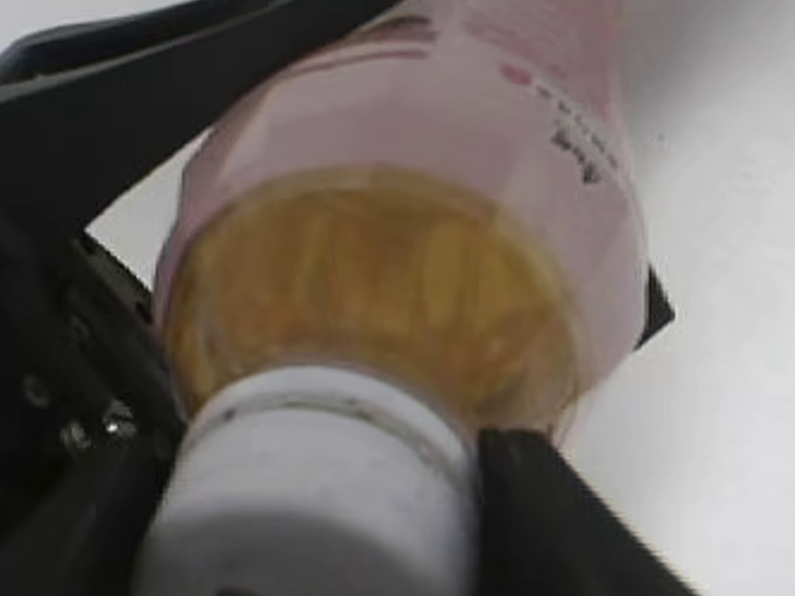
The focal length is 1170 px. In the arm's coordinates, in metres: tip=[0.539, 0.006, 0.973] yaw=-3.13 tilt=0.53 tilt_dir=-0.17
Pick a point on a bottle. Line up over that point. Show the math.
Bottle: at (410, 252)
Spot straight below the gripper: (712, 141)
Gap right in the image ≈ 0.006 m, ignoring height (the point only appears left of the landing spot because of the viewpoint)
Gap up in the image ≈ 0.028 m, ignoring height (the point only appears below the landing spot because of the viewpoint)
Image right, in the arm's axes = (cos(yaw), sin(yaw)) = (cos(-3.13), sin(-3.13)) = (-1.000, -0.012)
Image up, in the arm's axes = (-sin(yaw), cos(yaw)) = (0.012, -1.000)
Move = gap right · image right + gap up · image up = 0.006 · (-1.000, -0.012) + 0.028 · (0.012, -1.000) = (-0.006, -0.028) m
Target = tip + move = (0.539, 0.006) + (-0.006, -0.028) = (0.533, -0.022) m
Length of the move = √((-0.006)² + (-0.028)²) = 0.029 m
Already lined up (within 0.02 m)? 0.029 ≥ 0.02, so no
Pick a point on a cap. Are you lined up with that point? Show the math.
Cap: at (314, 566)
Spot straight below the gripper: (712, 141)
Gap right in the image ≈ 0.013 m, ignoring height (the point only appears left of the landing spot because of the viewpoint)
Gap up in the image ≈ 0.014 m, ignoring height (the point only appears below the landing spot because of the viewpoint)
Image right, in the arm's axes = (cos(yaw), sin(yaw)) = (cos(-3.13), sin(-3.13)) = (-1.000, -0.012)
Image up, in the arm's axes = (-sin(yaw), cos(yaw)) = (0.012, -1.000)
Move = gap right · image right + gap up · image up = 0.013 · (-1.000, -0.012) + 0.014 · (0.012, -1.000) = (-0.013, -0.014) m
Target = tip + move = (0.539, 0.006) + (-0.013, -0.014) = (0.526, -0.008) m
Length of the move = √((-0.013)² + (-0.014)²) = 0.019 m
Lined up (within 0.02 m)? 0.019 < 0.02, so yes
